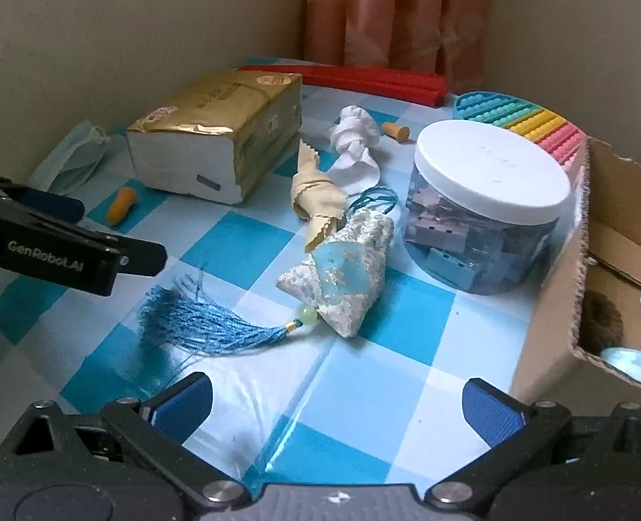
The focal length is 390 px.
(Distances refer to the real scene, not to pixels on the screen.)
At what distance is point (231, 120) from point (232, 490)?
9.15 inches

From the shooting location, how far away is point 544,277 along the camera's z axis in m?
0.219

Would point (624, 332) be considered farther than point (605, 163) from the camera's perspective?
No

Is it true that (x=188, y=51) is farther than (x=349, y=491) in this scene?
Yes

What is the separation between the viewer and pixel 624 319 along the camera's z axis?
0.665ft

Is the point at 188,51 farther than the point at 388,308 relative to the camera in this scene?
Yes

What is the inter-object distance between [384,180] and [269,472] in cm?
23.1

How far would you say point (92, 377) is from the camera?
0.564 feet

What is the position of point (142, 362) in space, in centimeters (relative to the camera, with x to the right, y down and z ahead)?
(-9.2, 5.1, 18.1)

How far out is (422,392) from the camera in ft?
0.574

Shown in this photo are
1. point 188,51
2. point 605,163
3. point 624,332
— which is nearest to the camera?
point 624,332

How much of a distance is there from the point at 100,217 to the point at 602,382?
0.324m

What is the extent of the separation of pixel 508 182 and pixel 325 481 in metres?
0.172

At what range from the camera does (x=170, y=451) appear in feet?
0.234

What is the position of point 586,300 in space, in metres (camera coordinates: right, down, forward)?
(0.156, 0.021, 0.189)

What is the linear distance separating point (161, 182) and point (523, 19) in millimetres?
1037

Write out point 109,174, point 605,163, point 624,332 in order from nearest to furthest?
point 624,332
point 605,163
point 109,174

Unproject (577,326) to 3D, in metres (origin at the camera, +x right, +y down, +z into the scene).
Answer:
(0.095, 0.023, 0.120)

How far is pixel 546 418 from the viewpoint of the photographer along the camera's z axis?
8.1 cm

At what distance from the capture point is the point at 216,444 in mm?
153

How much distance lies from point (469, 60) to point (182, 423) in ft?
3.414

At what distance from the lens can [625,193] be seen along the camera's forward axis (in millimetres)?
241

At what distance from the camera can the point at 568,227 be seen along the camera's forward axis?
0.190m
